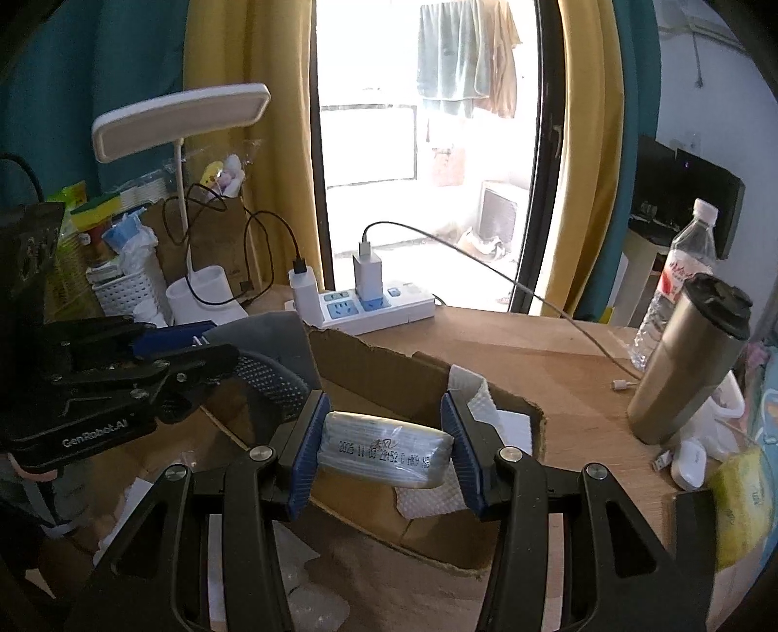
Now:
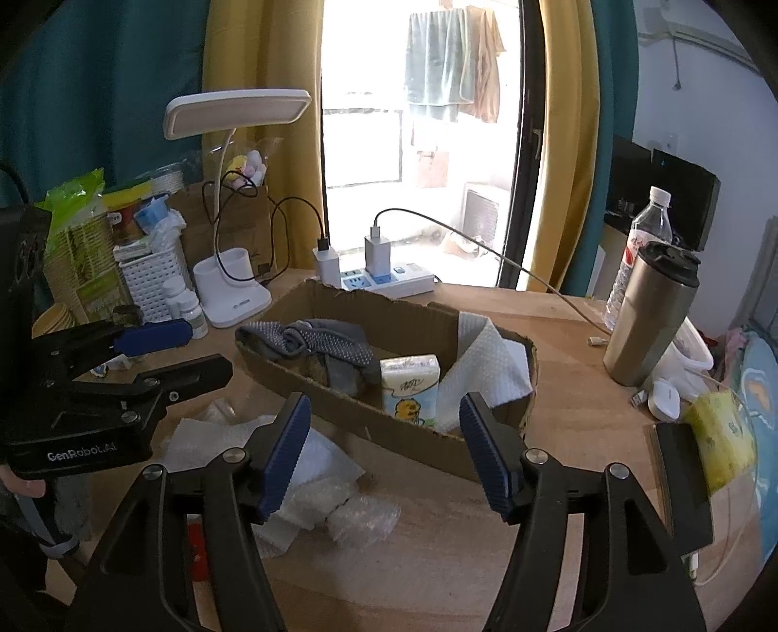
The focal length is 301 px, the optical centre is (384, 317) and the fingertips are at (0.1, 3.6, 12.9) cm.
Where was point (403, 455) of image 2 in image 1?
[368, 536]
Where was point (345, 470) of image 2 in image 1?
[296, 553]
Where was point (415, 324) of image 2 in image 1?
[396, 376]
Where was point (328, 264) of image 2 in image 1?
[304, 292]
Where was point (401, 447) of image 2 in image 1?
[367, 527]
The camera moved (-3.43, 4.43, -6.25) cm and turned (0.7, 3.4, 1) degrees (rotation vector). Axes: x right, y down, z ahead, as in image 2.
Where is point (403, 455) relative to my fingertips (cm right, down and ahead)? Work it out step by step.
In image 1: (368, 536)
Lens distortion: too large to triangulate
Depth by eye ≈ 23.6 cm
Right of the camera ≈ 1.6 cm
Down from the camera ≈ 11.7 cm
Offset = (right, down, depth) − fingertips = (1.6, 11.7, 23.6) − (0.1, 3.6, 12.9) = (1.5, 8.1, 10.7) cm
Between the fingers? no
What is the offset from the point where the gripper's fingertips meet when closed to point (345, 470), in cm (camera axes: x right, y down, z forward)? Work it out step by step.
In image 1: (296, 553)
Lens distortion: too large to triangulate
Depth by eye ≈ 21.5 cm
Right of the camera ≈ -3.1 cm
Down from the camera ≈ 12.1 cm
Offset = (right, down, depth) − fingertips = (-3.1, 12.1, 21.5) − (0.1, 3.6, 12.9) = (-3.2, 8.5, 8.6) cm
Between the fingers? no
